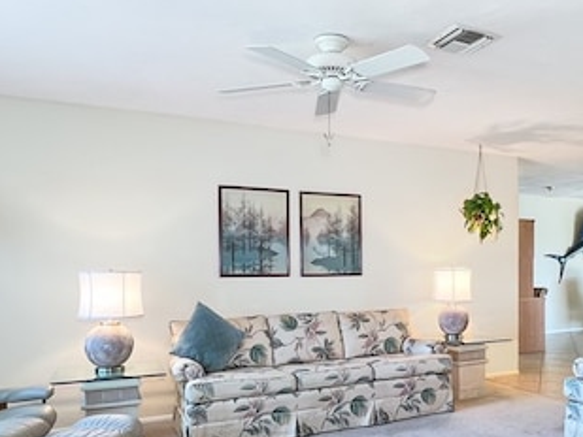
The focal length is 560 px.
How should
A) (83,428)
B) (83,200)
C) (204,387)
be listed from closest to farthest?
(83,428) < (204,387) < (83,200)

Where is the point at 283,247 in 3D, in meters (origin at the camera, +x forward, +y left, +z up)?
(5.19, 0.03, -0.29)

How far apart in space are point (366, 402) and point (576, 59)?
9.50 ft

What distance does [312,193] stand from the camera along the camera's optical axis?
209 inches

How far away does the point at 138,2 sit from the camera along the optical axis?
2.91 meters

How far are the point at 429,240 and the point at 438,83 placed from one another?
2.33 metres

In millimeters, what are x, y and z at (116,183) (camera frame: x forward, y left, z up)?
(4799, 1348, 254)

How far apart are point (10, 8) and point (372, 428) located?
11.5 feet

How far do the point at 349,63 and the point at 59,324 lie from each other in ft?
10.0

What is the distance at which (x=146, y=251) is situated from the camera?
15.9 ft

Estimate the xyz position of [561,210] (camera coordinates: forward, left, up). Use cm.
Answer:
(933, -485, 15)

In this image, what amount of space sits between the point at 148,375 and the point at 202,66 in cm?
239

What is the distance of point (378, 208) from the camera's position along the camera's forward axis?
555 cm

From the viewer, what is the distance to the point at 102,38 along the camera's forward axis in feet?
11.1

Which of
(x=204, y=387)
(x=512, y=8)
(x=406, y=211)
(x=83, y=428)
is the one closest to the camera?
(x=512, y=8)

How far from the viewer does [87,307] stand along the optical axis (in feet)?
13.2

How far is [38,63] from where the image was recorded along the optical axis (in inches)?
151

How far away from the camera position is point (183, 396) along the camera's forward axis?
398 centimetres

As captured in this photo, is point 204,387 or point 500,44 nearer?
point 500,44

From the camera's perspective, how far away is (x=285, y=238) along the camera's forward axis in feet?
17.1

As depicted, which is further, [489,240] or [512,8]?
[489,240]

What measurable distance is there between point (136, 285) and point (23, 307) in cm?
101

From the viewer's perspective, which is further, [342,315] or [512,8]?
[342,315]
